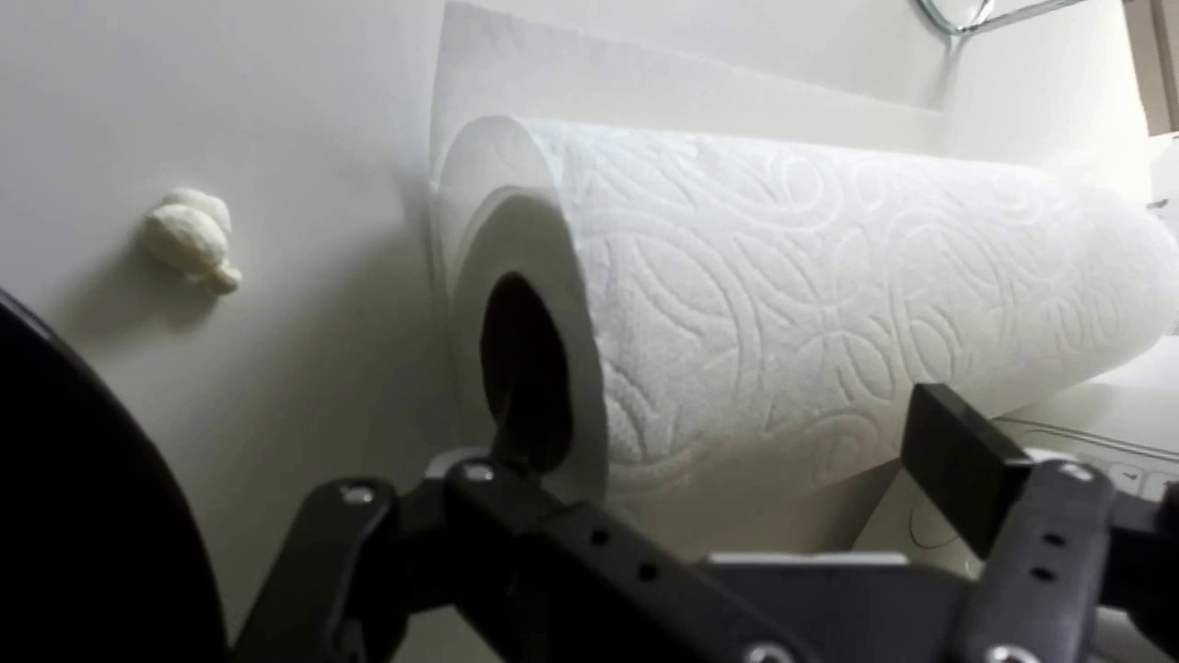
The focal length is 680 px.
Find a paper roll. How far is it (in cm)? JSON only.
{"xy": [771, 279], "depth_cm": 15.1}
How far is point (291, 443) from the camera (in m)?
0.163
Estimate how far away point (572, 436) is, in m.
0.139
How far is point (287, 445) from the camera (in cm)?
16.3
